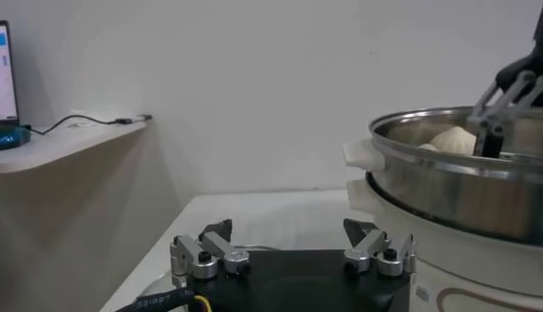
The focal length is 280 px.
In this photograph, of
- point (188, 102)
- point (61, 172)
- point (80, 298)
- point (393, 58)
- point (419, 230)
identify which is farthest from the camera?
point (80, 298)

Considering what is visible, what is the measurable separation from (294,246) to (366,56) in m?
0.43

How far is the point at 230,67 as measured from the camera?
64.8 cm

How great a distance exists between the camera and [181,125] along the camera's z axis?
69.8cm

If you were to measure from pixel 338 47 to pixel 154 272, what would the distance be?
572mm

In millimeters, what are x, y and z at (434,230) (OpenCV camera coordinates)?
(162, 72, 279)

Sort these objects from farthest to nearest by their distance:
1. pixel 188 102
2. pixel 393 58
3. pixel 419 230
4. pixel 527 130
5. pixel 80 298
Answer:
pixel 80 298, pixel 188 102, pixel 393 58, pixel 527 130, pixel 419 230

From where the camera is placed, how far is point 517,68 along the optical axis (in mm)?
235

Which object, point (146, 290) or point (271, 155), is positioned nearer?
point (146, 290)

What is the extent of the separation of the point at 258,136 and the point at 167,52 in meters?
0.29

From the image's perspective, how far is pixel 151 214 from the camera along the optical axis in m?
0.78

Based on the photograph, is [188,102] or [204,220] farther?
[188,102]

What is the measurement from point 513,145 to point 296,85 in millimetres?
415

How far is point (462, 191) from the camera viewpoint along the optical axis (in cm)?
24.9

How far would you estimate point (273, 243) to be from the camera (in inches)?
20.07

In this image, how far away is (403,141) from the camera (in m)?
0.45

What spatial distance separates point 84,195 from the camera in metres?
0.77

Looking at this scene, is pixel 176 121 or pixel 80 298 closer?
pixel 176 121

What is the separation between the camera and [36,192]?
781 mm

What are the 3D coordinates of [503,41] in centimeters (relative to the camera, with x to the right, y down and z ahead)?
(48.0, -24.4, 57.7)

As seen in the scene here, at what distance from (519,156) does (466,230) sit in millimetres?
257

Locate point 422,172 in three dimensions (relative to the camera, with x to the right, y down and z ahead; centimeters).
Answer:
(14.7, 1.4, 27.4)

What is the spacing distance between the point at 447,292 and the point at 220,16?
25.18 inches
